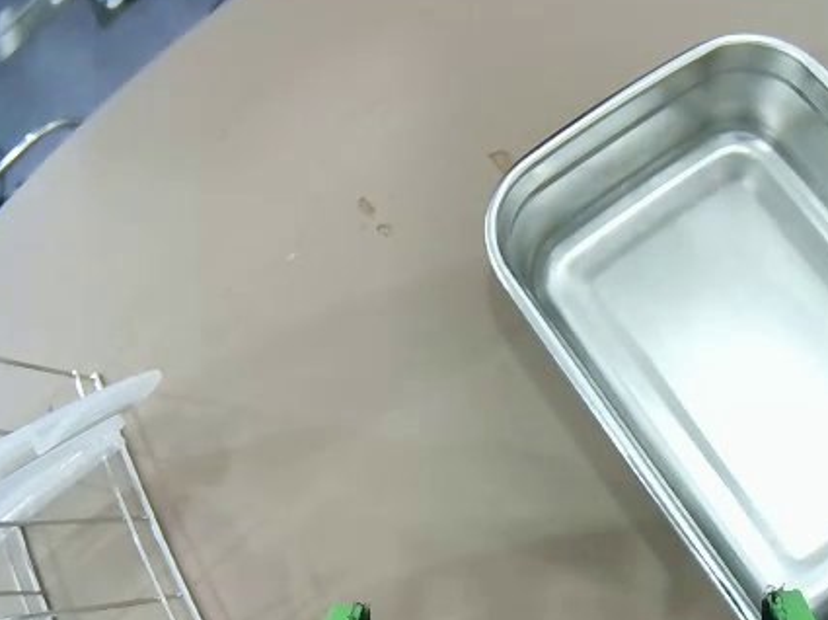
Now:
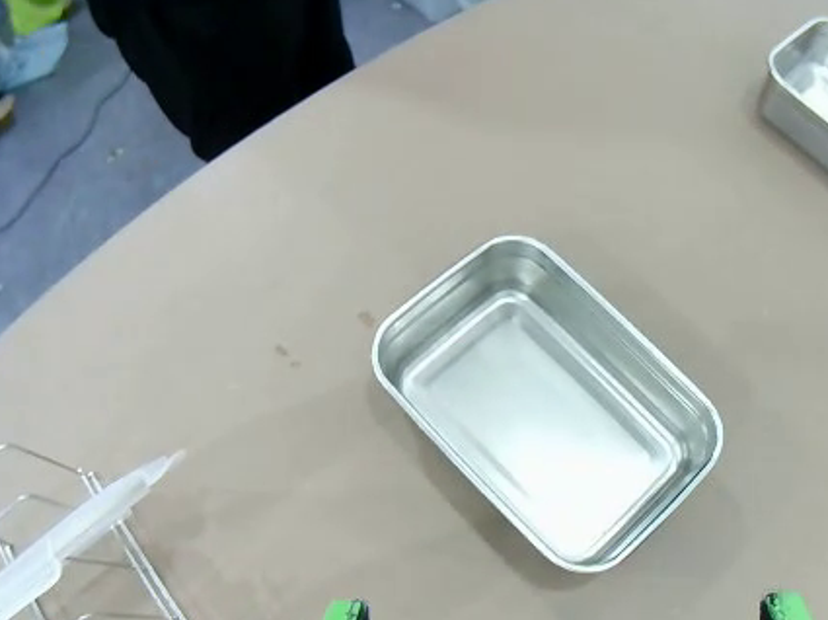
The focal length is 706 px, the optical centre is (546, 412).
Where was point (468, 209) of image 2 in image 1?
[678, 7]
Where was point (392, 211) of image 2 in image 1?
[557, 3]
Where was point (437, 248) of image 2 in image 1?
[625, 60]
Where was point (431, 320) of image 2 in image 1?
[604, 170]
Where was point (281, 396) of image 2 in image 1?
[357, 277]
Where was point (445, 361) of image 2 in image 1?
[623, 240]
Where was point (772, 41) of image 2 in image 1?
out of view
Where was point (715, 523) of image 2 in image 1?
out of view
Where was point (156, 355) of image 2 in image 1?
[194, 209]
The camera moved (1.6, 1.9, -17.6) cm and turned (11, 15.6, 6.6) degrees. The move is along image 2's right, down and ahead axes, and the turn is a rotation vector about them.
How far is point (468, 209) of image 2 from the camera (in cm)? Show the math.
Same point in image 1: (678, 7)
Lens distortion: too large to triangulate
Depth: about 47.5 cm
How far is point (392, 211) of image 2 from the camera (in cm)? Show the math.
Same point in image 1: (557, 3)
Lens distortion: too large to triangulate
Depth: about 46.9 cm
